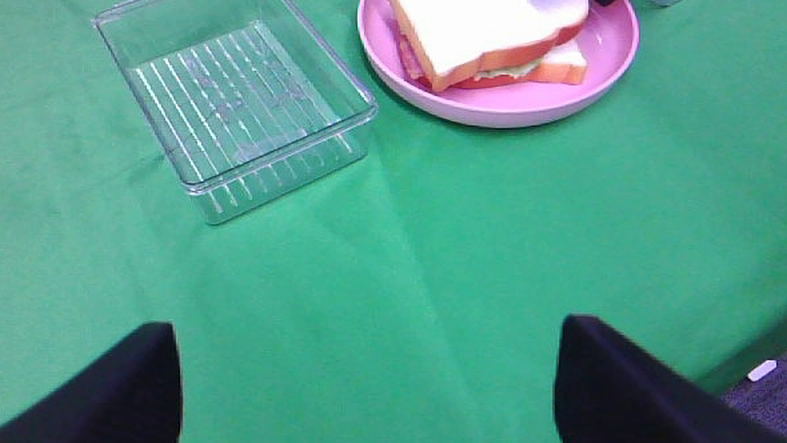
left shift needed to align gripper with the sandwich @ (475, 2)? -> No
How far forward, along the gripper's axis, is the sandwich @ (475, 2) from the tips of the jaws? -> I'd say 0.401 m.
